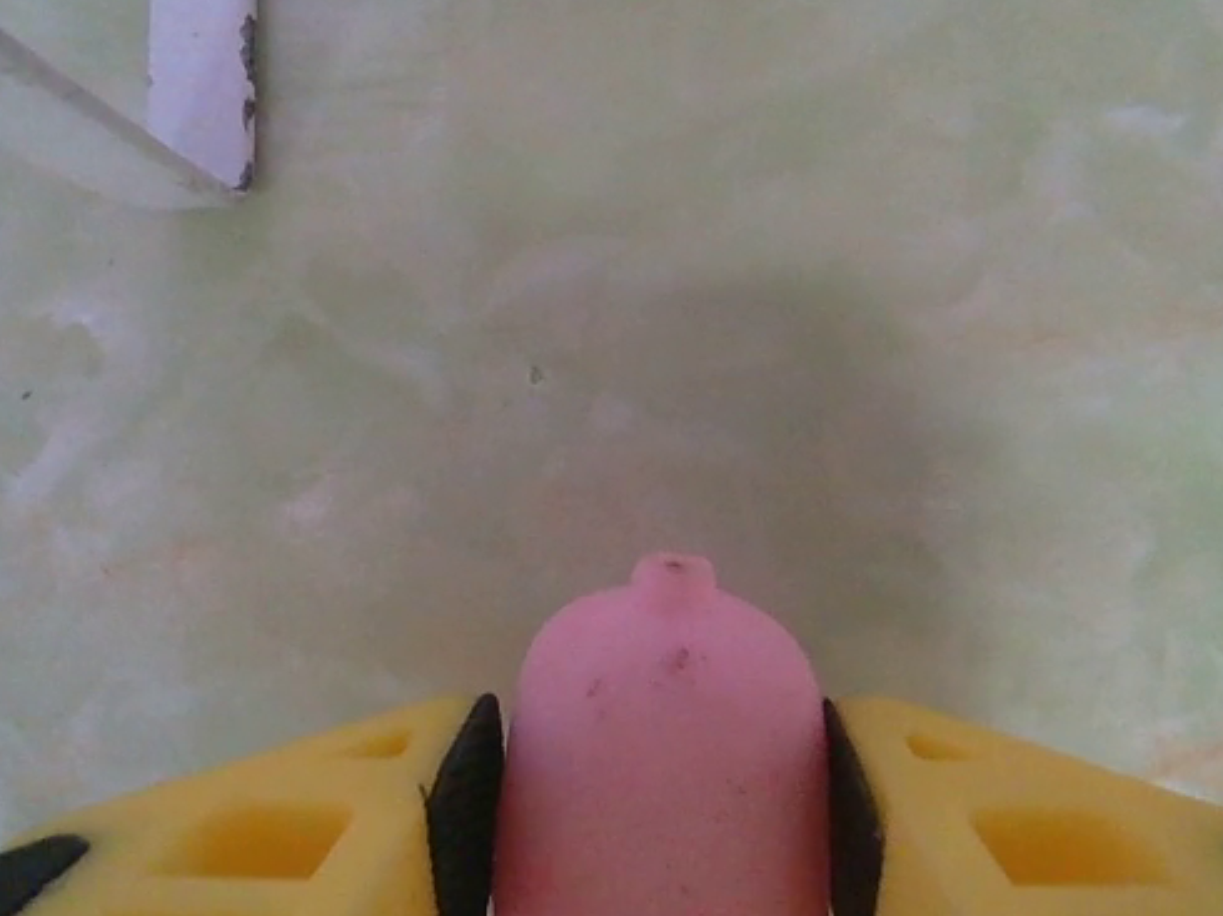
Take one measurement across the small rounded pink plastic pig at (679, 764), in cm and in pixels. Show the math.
True span ≈ 2.7 cm
Edge pixels: (507, 764), (824, 764)
Span in pixels = 824 - 507 = 317 px
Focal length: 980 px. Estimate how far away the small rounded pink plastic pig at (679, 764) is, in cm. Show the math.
Distance = focal length · true span / span in pixels = 980 · 2.7 / 317 = 8.3 cm
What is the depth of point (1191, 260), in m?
0.106
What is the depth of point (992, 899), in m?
0.056
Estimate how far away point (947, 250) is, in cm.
10.7
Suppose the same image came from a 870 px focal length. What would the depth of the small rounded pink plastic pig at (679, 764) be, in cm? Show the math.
Distance = focal length · true span / span in pixels = 870 · 2.7 / 317 = 7.4 cm
